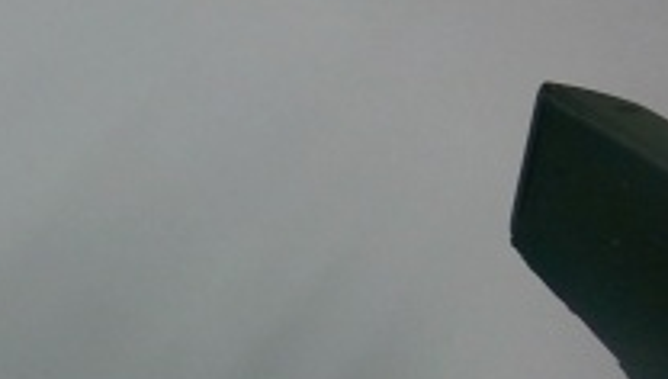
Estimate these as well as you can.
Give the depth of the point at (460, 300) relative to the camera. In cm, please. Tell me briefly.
About 22.2 cm from the camera.
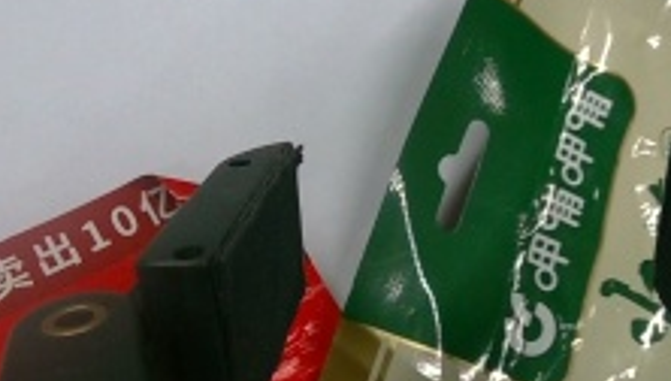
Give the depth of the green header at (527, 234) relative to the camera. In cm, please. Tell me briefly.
About 13.5 cm from the camera.
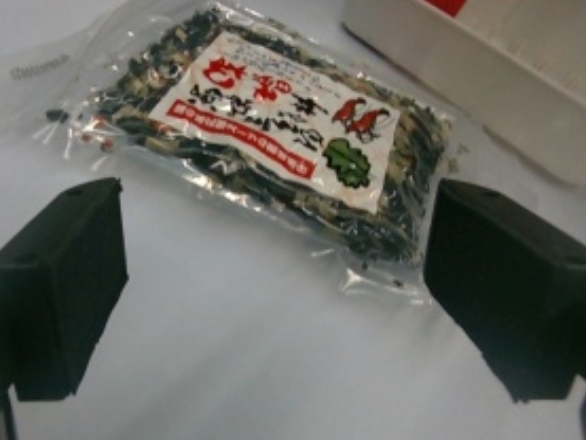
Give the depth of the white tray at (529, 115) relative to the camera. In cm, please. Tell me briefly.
About 30.2 cm from the camera.
